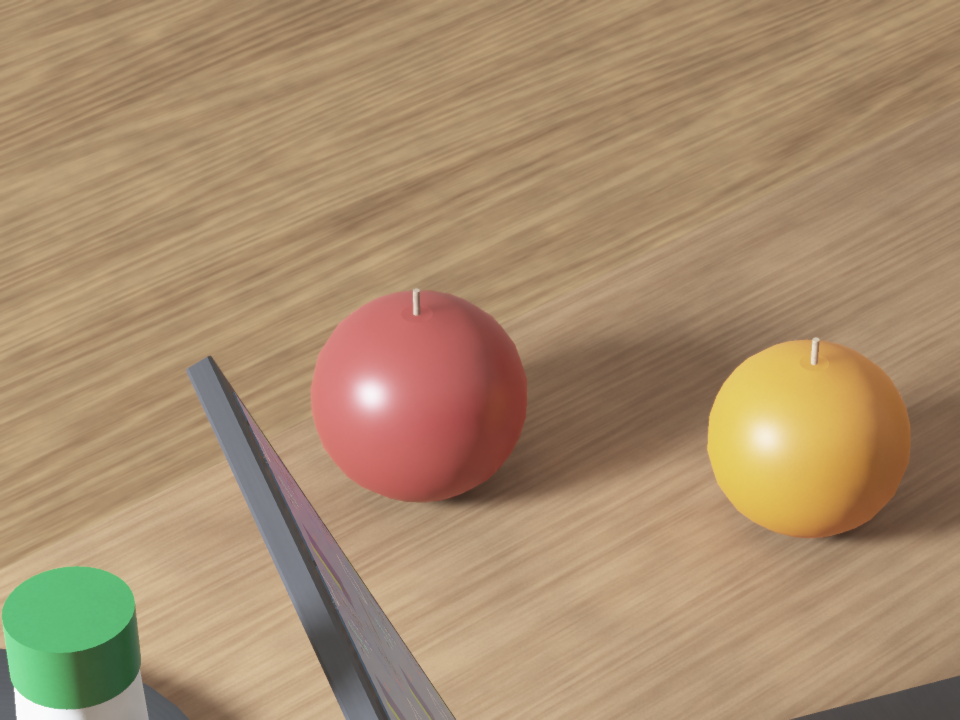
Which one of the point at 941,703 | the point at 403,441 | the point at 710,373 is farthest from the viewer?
the point at 710,373

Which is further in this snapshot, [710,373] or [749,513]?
[710,373]

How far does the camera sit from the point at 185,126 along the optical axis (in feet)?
9.394

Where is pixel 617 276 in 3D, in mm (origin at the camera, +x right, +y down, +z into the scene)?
(58, -35, 1140)

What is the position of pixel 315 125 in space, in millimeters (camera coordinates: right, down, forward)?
(-173, -247, 2862)

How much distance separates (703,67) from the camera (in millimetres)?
2954

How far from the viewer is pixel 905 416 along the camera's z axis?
0.978 metres

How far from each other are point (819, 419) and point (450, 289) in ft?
5.450

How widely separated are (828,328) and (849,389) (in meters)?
0.147

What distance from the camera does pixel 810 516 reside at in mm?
966

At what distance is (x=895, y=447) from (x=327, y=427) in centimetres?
20.4

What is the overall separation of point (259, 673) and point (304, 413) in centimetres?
151.0

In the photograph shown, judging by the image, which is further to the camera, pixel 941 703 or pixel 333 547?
pixel 941 703

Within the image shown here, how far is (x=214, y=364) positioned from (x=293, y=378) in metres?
1.755

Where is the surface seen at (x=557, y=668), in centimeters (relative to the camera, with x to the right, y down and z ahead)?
(2.7, 10.7, 94.1)

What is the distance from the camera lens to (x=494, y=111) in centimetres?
288.2

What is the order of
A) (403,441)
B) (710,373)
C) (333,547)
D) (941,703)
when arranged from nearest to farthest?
1. (333,547)
2. (941,703)
3. (403,441)
4. (710,373)

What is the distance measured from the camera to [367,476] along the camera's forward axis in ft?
3.245

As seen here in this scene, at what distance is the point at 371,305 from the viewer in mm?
1001

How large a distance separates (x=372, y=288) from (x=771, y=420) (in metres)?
1.666

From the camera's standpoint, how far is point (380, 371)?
3.194ft

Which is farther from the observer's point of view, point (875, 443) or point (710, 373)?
point (710, 373)

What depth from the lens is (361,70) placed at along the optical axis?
2957mm
